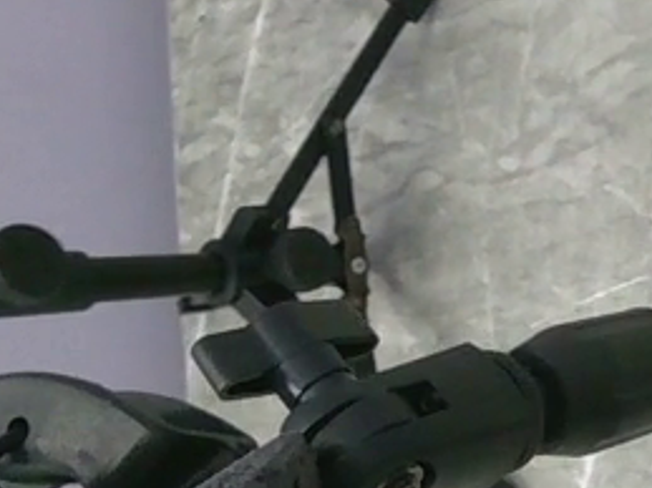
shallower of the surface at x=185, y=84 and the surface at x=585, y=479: the surface at x=585, y=479
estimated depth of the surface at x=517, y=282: 377 millimetres
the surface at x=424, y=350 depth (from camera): 412 millimetres
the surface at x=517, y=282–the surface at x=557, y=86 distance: 69 millimetres
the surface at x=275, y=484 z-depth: 126 millimetres
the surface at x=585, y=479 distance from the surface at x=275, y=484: 252 millimetres
